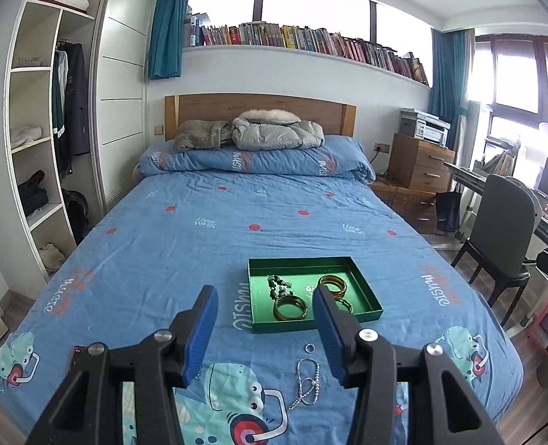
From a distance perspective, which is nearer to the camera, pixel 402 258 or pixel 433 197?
pixel 402 258

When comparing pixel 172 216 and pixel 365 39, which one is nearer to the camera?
pixel 172 216

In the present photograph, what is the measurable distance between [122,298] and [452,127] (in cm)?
258.6

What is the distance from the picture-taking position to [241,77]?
5.304 feet

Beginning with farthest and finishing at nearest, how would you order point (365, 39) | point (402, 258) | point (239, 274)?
1. point (365, 39)
2. point (402, 258)
3. point (239, 274)

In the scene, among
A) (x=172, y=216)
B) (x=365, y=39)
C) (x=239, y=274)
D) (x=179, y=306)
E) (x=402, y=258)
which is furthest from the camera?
(x=365, y=39)

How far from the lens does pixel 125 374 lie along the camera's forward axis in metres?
0.061

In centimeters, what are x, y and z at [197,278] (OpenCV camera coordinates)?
(-19.8, 14.3, 57.4)

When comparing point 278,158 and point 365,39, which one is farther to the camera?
point 365,39

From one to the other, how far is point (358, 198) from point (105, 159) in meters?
1.567

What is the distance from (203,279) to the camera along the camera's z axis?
573 millimetres

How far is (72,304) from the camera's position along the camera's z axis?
0.415 m

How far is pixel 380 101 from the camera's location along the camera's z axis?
1764mm

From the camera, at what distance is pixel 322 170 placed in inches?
58.09

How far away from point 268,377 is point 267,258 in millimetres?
366

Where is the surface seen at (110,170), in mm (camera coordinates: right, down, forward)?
(-1087, -356, 1272)

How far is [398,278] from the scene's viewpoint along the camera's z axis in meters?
0.633

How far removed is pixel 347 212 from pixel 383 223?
0.580 feet

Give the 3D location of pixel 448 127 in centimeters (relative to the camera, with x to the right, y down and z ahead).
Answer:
(158.0, -86.6, 156.7)

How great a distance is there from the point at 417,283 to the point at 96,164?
1.728 meters

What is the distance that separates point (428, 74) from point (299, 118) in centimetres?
149.6

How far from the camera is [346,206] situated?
1.103 m

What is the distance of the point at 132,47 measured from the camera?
1.159m
